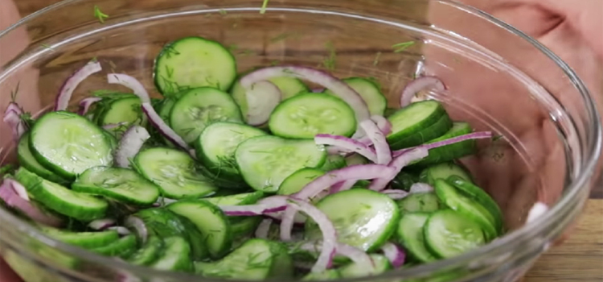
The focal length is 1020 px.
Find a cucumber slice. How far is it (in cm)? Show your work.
Pixel: (358, 218)
Edge pixels: (309, 220), (399, 218)
Apparent span = sqrt((399 - 309)^2 + (220 - 218)^2) = 90 px
True span ≈ 4.0 cm
Distance from the camera = focal length * true span / apparent span = 1020 * 4.0 / 90 = 45.3 cm
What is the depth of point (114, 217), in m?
0.464
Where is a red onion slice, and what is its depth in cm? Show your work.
Pixel: (316, 79)
Edge pixels: (247, 74), (366, 103)
Apparent span = sqrt((366 - 247)^2 + (103 - 74)^2) = 122 px
True span ≈ 6.6 cm
Distance from the camera = focal length * true span / apparent span = 1020 * 6.6 / 122 = 55.2 cm
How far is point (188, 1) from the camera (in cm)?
59.3
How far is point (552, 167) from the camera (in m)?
0.491
